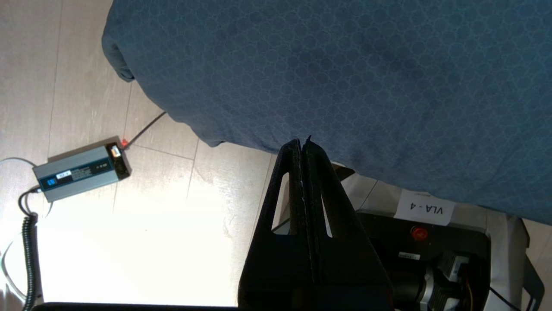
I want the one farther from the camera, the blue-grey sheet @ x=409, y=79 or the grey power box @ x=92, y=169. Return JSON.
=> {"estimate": "grey power box"}
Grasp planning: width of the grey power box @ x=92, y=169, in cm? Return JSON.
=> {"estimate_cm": 9.9}
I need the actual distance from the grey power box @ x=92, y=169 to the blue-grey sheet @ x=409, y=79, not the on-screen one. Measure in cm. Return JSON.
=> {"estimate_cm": 78.8}
